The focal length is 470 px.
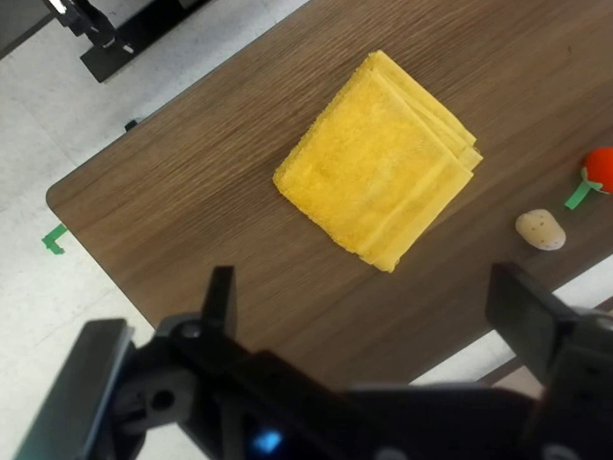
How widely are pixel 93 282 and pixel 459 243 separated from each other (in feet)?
3.309

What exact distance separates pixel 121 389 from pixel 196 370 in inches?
0.63

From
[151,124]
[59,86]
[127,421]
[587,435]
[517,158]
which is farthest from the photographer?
[59,86]

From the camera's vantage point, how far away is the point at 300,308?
554 mm

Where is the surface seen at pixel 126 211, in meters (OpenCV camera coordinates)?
(-0.195, -0.020, 0.500)

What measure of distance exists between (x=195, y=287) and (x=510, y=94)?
0.409 metres

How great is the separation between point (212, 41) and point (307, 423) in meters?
1.152

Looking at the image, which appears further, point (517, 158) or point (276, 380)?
point (517, 158)

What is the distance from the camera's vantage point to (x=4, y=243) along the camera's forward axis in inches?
45.92

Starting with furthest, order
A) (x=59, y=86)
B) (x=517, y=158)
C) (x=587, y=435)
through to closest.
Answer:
(x=59, y=86) → (x=517, y=158) → (x=587, y=435)

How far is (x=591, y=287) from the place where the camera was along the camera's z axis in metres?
1.353

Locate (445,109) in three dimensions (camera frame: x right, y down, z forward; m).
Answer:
(0.146, -0.128, 0.504)

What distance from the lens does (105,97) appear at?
1103 millimetres

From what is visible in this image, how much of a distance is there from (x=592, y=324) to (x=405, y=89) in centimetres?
41.2

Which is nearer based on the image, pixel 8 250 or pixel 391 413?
pixel 391 413

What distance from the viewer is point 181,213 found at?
19.99 inches

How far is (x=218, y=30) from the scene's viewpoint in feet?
3.593

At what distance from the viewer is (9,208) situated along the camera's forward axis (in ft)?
3.756

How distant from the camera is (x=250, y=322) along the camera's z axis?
550 mm

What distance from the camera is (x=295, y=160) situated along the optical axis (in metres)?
0.500

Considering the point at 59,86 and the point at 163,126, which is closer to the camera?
the point at 163,126

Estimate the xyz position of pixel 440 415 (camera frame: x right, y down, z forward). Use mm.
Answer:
(24, 33, 85)

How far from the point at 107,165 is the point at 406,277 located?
359mm
